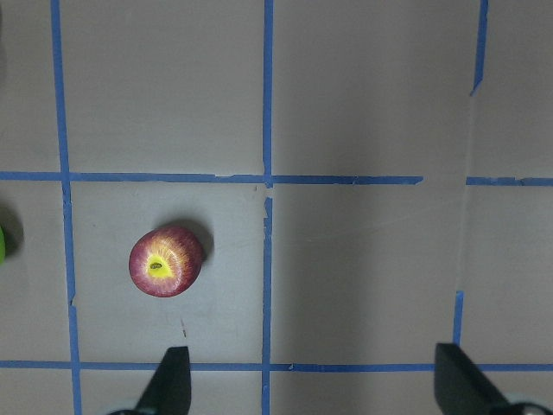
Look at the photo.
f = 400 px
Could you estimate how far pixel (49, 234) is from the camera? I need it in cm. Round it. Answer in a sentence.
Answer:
Measured from the camera, pixel (49, 234) is 48 centimeters away.
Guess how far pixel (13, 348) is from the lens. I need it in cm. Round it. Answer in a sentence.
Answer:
From the viewpoint of this photo, pixel (13, 348) is 50 centimeters away.
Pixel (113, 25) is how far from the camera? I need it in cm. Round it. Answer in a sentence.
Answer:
In camera coordinates, pixel (113, 25) has a depth of 45 centimeters.
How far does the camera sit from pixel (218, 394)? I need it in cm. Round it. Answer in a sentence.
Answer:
In this image, the depth of pixel (218, 394) is roughly 51 centimeters.
